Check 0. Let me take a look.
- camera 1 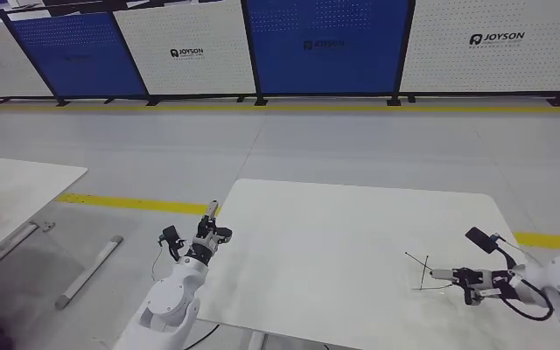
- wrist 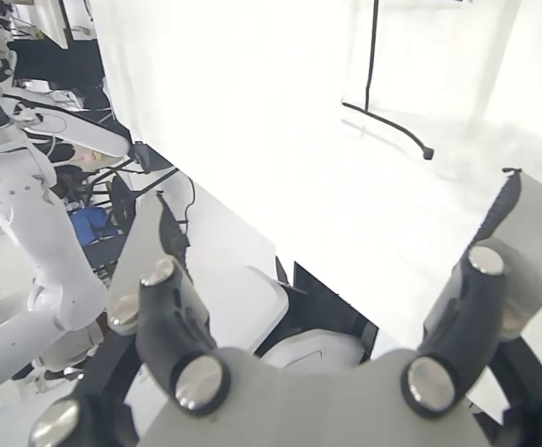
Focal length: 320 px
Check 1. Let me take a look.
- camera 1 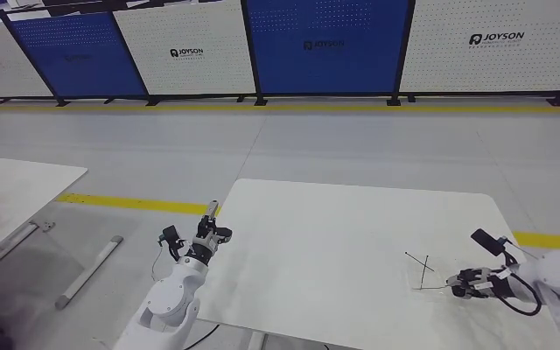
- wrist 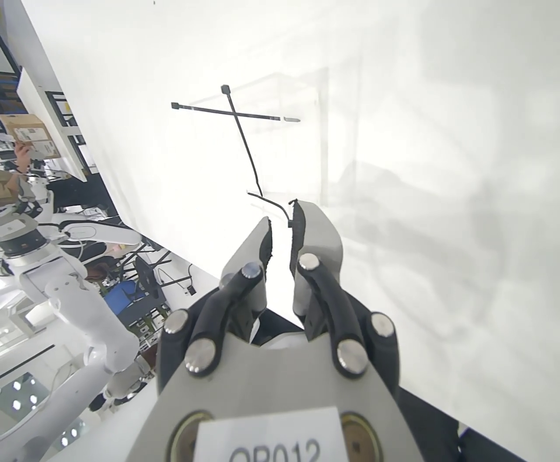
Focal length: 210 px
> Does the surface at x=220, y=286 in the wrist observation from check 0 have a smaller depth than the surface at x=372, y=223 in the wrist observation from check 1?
No.
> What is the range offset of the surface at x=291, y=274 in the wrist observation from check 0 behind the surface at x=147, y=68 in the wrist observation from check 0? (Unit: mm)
516 millimeters.
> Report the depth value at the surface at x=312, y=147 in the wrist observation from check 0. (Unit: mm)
240 millimeters.
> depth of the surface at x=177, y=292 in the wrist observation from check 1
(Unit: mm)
3460 millimeters.
